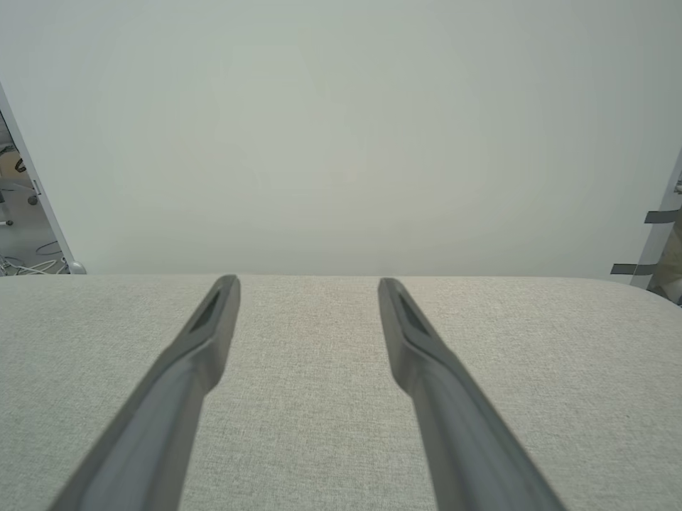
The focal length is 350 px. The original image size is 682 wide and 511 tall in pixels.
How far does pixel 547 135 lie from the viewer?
1.807 feet

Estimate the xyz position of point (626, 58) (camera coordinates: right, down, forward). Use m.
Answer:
(0.382, -0.265, 0.494)

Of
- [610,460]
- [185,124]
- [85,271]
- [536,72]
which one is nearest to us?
[610,460]

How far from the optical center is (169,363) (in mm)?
72

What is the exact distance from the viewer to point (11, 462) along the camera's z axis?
0.726 ft

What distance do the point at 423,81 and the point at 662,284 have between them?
0.726 meters

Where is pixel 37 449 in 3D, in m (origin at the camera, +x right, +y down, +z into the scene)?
(-0.230, 0.149, 0.231)

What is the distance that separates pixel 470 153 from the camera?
1.885 feet

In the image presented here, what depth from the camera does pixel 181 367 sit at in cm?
7.2

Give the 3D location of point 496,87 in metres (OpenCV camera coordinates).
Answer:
(0.224, -0.244, 0.528)

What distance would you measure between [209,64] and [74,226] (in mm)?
524

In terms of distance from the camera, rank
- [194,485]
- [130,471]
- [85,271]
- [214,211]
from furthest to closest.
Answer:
[85,271], [214,211], [194,485], [130,471]

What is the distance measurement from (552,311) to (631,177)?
1.052 feet

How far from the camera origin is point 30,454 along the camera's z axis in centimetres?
22.8

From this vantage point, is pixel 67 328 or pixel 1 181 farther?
pixel 1 181

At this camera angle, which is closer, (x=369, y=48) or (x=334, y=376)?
(x=334, y=376)

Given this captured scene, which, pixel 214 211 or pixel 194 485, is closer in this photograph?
pixel 194 485

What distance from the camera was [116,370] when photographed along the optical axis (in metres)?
0.303

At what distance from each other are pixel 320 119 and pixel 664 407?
0.531m

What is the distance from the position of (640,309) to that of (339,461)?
0.381 meters

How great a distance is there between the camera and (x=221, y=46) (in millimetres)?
538

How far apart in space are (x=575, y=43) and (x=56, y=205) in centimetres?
102.1

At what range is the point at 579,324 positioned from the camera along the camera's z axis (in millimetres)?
378
